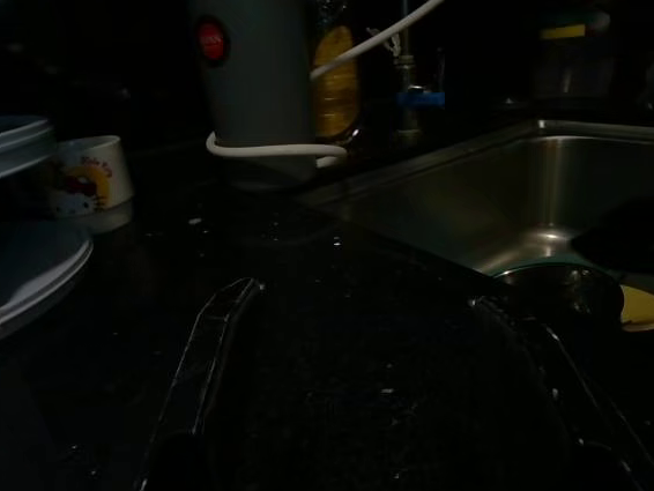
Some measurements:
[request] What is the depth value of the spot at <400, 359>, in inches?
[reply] Approx. 9.1 in.
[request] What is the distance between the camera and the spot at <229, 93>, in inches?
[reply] Approx. 18.5 in.
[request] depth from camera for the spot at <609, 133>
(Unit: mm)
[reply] Approx. 680 mm.
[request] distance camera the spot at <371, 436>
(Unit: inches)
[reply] Approx. 7.5 in.
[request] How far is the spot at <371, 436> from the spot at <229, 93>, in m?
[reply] Approx. 0.377 m.
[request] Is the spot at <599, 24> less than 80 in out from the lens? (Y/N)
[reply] Y.
